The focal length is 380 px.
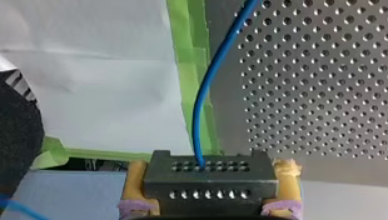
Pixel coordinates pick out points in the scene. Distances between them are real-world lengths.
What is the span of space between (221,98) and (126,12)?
153mm

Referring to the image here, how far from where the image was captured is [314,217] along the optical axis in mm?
604

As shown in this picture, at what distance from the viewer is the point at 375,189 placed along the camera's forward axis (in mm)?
524

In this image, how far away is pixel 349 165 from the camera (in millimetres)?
508

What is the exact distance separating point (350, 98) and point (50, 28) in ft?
1.189

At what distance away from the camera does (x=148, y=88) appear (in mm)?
488

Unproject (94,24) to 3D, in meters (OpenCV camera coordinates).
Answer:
(-0.113, -0.098, 0.438)

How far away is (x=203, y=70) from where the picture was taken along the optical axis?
17.51 inches

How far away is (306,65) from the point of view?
41.8 centimetres

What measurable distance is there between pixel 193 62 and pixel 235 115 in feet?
0.322

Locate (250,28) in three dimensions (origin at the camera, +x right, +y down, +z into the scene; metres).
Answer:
(0.061, -0.087, 0.401)

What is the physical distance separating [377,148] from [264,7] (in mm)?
240

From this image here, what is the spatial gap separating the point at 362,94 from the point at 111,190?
43.2cm

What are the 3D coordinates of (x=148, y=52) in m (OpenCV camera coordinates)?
(-0.054, -0.068, 0.446)

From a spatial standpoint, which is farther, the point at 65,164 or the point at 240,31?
the point at 65,164

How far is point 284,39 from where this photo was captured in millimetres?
403

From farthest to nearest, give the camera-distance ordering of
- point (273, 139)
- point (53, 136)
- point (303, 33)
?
point (53, 136), point (273, 139), point (303, 33)

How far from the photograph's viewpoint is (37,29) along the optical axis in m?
0.468

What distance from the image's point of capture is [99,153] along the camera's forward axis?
619 millimetres

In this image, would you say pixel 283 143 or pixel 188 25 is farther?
pixel 283 143

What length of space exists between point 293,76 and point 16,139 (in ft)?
1.384

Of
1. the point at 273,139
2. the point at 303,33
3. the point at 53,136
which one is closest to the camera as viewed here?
the point at 303,33

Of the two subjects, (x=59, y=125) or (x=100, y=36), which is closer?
(x=100, y=36)
